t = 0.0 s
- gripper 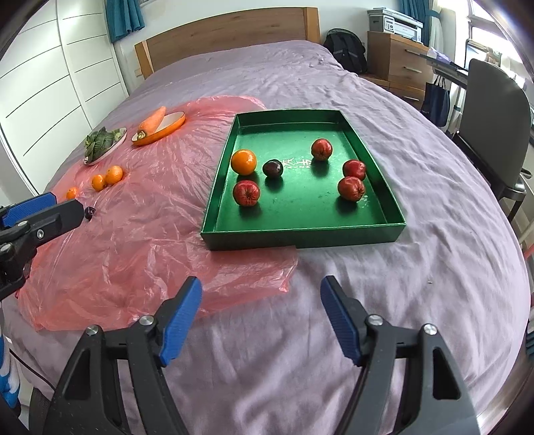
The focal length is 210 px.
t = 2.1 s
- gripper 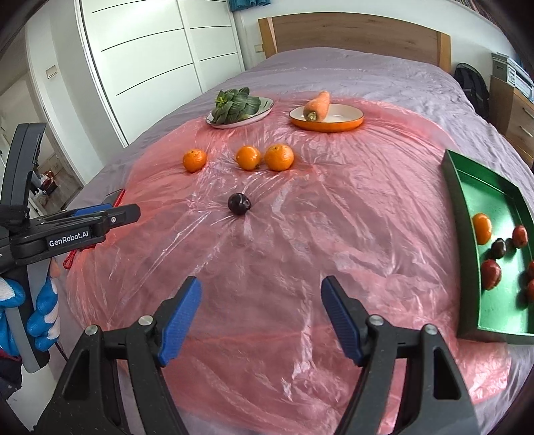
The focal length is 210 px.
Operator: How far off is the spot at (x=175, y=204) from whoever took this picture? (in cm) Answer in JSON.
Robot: {"answer_cm": 28.6}
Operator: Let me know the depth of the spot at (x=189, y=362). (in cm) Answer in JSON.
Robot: {"answer_cm": 14.1}
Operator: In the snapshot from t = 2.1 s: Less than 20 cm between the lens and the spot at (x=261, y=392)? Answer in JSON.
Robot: {"answer": true}
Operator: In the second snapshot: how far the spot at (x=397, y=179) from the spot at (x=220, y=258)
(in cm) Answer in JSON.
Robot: {"answer_cm": 24.8}
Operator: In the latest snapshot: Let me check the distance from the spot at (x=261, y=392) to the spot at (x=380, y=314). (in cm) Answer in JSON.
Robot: {"answer_cm": 11.2}
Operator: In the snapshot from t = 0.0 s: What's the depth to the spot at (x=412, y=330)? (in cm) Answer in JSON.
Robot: {"answer_cm": 6.4}
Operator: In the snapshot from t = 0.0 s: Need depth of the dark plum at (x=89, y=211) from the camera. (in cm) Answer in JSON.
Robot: {"answer_cm": 30.0}
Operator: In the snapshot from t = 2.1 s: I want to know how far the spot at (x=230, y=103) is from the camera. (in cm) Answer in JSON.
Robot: {"answer_cm": 42.8}
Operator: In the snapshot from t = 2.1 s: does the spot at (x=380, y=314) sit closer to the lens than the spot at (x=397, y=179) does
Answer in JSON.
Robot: {"answer": true}
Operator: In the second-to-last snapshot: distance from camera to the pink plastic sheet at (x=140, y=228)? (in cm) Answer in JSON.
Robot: {"answer_cm": 25.1}
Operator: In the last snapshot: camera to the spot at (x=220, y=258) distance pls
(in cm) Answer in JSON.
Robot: {"answer_cm": 21.1}
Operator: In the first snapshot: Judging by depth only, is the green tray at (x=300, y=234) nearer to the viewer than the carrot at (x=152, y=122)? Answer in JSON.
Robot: {"answer": true}
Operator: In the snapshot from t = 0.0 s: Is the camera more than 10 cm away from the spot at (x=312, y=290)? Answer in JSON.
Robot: {"answer": true}
